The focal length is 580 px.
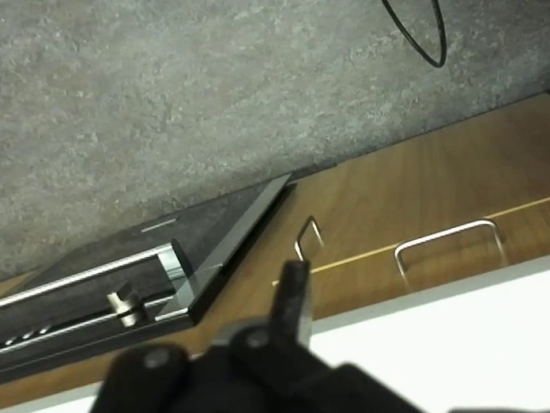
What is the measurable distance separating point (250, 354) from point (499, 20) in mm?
1278

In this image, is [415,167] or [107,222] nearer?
[415,167]

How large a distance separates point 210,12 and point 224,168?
1.276 feet

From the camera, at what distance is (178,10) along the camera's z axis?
1.453 meters

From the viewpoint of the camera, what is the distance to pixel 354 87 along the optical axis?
54.16 inches

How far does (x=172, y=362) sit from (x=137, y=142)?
5.069 ft

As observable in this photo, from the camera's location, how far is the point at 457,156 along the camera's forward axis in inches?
37.48

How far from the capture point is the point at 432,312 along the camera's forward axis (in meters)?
0.481

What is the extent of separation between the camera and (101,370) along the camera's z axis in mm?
717

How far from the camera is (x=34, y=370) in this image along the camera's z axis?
0.833 m

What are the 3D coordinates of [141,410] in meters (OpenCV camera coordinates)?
(-0.021, 0.033, 0.098)

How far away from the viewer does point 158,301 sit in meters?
0.832

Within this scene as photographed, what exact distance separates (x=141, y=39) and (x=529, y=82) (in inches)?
37.32

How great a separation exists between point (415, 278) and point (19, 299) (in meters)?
0.727

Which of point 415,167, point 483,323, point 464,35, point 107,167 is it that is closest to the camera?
point 483,323

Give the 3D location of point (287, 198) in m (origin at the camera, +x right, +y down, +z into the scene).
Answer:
(0.027, -0.015, 1.199)

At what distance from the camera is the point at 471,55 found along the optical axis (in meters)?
1.253

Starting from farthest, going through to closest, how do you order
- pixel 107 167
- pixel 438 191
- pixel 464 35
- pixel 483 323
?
pixel 107 167
pixel 464 35
pixel 438 191
pixel 483 323

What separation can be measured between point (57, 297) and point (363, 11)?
34.35 inches

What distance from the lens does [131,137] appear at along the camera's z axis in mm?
1604

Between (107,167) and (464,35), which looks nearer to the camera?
(464,35)

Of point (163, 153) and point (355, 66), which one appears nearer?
point (355, 66)

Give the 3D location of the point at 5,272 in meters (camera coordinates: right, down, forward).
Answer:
(-0.807, 0.201, 1.888)
